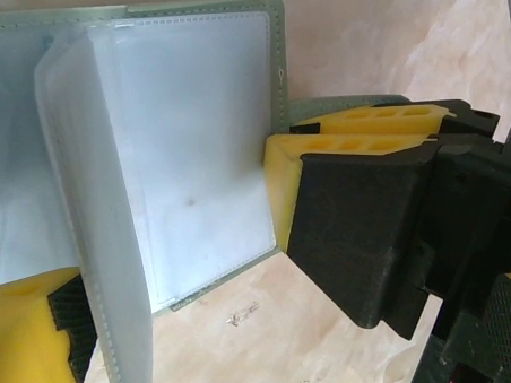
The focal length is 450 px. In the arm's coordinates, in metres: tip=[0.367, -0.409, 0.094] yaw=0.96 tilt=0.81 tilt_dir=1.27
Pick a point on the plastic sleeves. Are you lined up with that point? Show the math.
Plastic sleeves: pixel (189, 162)
Spot straight below the gripper: (147, 201)
Gap right in the image ~ 0.016 m
Gap up in the image ~ 0.010 m
Image right, in the arm's axes = (cos(yaw), sin(yaw)) = (cos(0.96), sin(0.96)) = (0.574, 0.819)
Image up, in the arm's axes = (-sin(yaw), cos(yaw)) = (-0.819, 0.574)
Move = gap right * image right + gap up * image up = 0.016 * (0.574, 0.819) + 0.010 * (-0.819, 0.574) = (0.001, 0.019) m
Target = tip + move = (0.367, -0.409) + (0.001, 0.019) = (0.368, -0.390) m
Length of the move = sqrt(0.001**2 + 0.019**2) = 0.019 m
Lined up (within 0.02 m)? 0.019 < 0.02, so yes
